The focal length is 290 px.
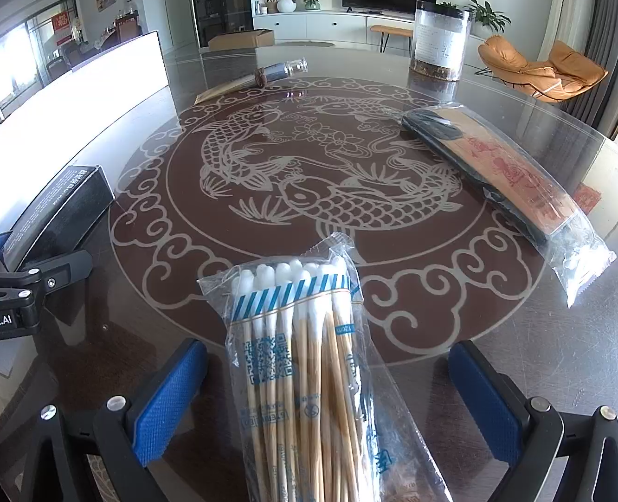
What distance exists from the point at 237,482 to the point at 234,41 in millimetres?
3112

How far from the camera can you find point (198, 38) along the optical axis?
260.3 cm

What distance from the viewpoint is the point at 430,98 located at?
27.6cm

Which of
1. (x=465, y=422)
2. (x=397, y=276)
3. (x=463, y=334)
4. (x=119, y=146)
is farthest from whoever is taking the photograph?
(x=119, y=146)

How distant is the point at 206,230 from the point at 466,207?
0.16 metres

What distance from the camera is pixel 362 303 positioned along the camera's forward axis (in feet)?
0.41

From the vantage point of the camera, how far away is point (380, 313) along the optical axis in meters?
0.12

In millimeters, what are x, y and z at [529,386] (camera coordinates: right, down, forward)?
(102, 63, 92)

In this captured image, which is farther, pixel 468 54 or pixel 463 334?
pixel 468 54

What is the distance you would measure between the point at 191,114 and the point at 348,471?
33.2 cm

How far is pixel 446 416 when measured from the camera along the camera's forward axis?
9.2 centimetres

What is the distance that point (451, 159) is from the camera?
18.7 cm

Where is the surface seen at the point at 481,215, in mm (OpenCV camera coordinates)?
(109, -24, 158)

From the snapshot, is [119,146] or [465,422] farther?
[119,146]

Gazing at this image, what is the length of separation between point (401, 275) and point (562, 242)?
13.3 cm

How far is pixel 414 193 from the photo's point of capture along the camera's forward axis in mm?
171

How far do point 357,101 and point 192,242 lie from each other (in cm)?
21.6

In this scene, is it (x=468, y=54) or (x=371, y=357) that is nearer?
(x=371, y=357)

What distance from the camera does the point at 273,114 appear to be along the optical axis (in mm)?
250

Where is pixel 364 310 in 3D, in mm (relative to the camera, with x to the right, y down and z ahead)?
(25, 27, 125)

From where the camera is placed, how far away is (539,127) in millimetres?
257

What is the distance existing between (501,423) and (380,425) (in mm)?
48

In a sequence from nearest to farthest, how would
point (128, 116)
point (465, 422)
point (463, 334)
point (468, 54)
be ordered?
point (465, 422) → point (463, 334) → point (128, 116) → point (468, 54)
